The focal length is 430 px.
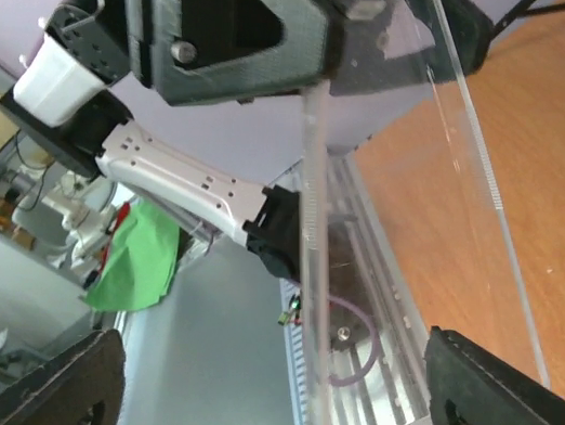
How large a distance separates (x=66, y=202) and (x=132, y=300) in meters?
0.543

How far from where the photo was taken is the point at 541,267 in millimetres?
390

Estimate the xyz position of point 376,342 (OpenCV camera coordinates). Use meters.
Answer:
(0.100, 0.138, 0.460)

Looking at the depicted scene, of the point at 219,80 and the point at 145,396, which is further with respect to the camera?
the point at 145,396

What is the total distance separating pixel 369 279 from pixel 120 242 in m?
0.665

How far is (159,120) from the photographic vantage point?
0.723 metres

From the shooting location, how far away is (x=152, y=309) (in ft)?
2.793

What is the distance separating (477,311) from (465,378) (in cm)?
36.8

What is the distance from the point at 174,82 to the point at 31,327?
3382 mm

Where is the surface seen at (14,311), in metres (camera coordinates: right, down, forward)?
(-1.828, 0.676, 2.850)

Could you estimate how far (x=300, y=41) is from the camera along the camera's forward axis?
10.4 cm

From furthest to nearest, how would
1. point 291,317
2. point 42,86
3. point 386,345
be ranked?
point 291,317 → point 386,345 → point 42,86

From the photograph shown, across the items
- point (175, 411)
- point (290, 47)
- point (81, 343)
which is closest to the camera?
point (81, 343)

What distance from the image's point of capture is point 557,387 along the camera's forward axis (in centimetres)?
33.0

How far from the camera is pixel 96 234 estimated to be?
4.186 ft

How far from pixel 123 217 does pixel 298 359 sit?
0.676 meters

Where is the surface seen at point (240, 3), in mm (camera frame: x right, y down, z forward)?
(-14, -70, 139)

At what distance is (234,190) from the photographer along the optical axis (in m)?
0.472

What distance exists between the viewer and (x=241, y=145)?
2.514ft

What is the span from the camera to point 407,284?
481 mm

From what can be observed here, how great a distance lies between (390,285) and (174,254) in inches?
20.33

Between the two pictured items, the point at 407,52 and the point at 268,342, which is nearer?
the point at 407,52

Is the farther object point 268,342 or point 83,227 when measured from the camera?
point 83,227
